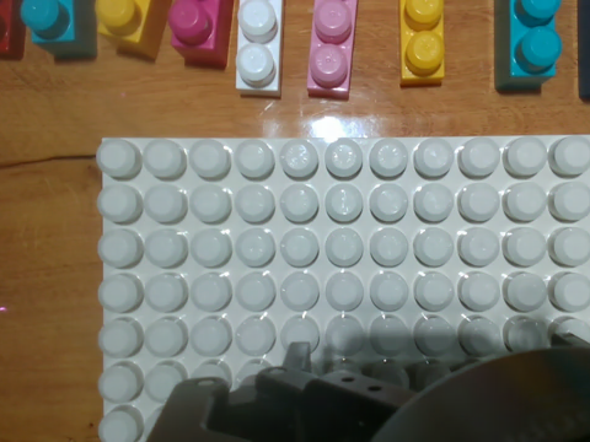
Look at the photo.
### Along the viewing direction, how far away is pixel (176, 230) (millimetres)?
403 millimeters

### From this vantage point, how far off is pixel (548, 224) (millimetres)?
383 millimeters

### How far are pixel (548, 224) and pixel (360, 131) from each other (millimetres)?
152 millimeters

### Does pixel (369, 313) lie beyond 300 millimeters of the camera?
Yep

### Pixel (433, 82) is how far from the camera (millimetres)?
411 millimeters

### Estimate how far pixel (369, 313) lies from pixel (569, 89) in the physical scene. Use millimetres.
227 millimeters

### Tell me the distance between the camera and pixel (146, 154). Use millimetres.
394 millimeters

### What depth does the camera see pixel (569, 89) at (millimetres)?
408 millimeters

